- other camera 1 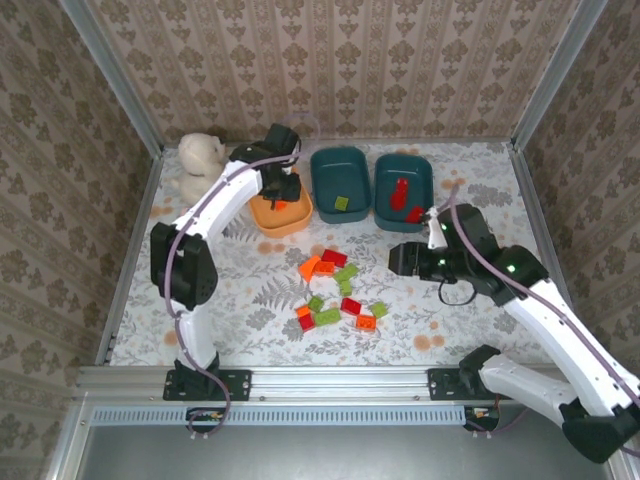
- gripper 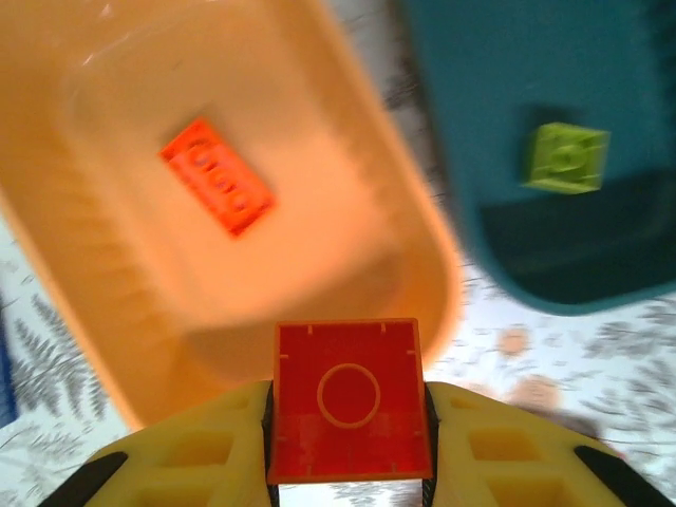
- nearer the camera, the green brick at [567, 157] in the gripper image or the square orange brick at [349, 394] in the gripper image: The square orange brick.
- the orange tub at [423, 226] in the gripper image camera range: 18 cm.
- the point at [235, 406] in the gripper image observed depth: 8 cm.
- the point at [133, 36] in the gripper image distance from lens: 23 cm.
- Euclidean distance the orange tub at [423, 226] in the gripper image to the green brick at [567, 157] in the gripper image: 11 cm.
